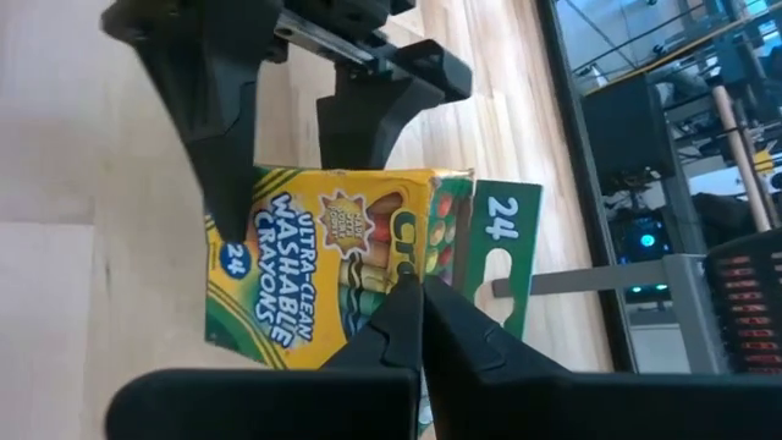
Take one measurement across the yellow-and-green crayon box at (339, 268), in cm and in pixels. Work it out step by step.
Physical size ≈ 8.7 cm
Opposite edges: (208, 267), (453, 270)
Size in the image = √((453 - 208)² + (270 - 267)²) = 245 px
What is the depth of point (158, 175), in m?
0.178
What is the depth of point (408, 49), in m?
0.188
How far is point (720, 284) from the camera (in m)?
0.236
